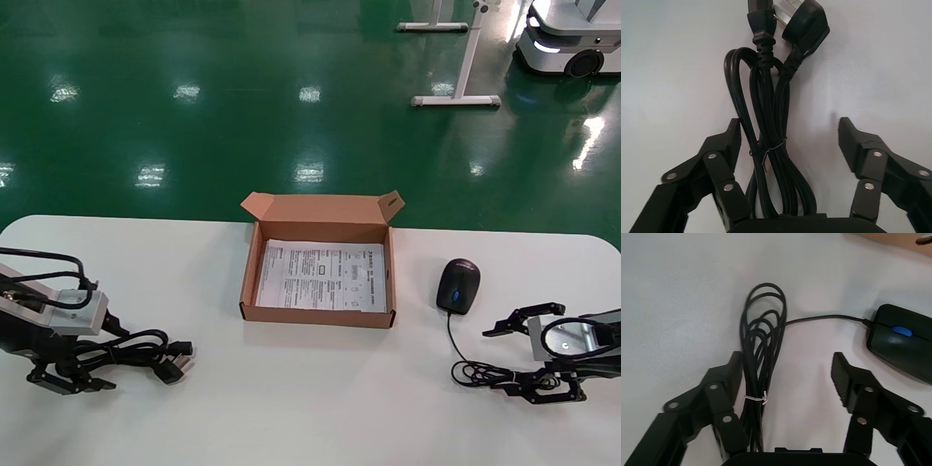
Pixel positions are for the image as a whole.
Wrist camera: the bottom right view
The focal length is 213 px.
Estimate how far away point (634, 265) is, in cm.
17.6
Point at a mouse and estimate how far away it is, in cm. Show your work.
Location: (918, 344)
Endpoints: (902, 370), (928, 317)
Apparent size = √((928 − 902)² + (370 − 317)²) = 59 px
Actual size ≈ 5.7 cm
Depth = focal length × actual size / apparent size = 213 × 5.7 / 59 = 20.6 cm
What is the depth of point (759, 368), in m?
0.18
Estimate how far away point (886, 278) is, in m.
0.22
